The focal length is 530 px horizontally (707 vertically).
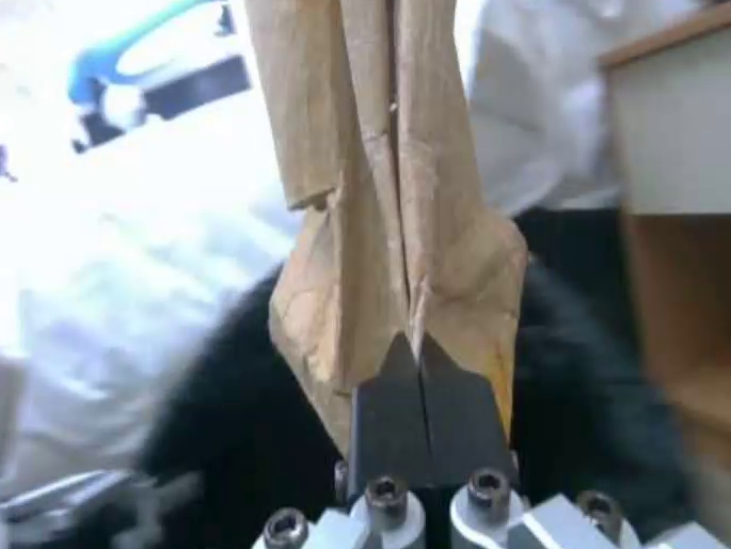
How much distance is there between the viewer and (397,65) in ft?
0.461

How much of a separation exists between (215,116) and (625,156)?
0.509m

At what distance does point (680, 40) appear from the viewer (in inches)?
21.75

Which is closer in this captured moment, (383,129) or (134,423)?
(383,129)

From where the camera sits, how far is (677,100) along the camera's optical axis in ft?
1.896

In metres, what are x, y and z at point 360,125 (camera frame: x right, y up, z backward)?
(-0.001, 0.031, -0.147)

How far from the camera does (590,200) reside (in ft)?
2.363

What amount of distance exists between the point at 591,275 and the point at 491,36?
0.383 meters

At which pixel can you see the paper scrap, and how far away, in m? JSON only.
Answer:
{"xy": [385, 173], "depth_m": 0.141}

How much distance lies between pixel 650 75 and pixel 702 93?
66 millimetres

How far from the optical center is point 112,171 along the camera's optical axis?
1.840ft

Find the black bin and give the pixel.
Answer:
(225,427)

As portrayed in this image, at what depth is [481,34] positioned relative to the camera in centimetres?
51.8

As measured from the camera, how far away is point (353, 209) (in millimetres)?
150

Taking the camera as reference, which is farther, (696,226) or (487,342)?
(696,226)

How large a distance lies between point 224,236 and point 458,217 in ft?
1.486

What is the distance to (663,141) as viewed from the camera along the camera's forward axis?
24.01 inches

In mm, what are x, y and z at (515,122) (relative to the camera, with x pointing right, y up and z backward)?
(176, 133, -615)

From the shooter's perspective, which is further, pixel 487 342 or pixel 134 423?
pixel 134 423
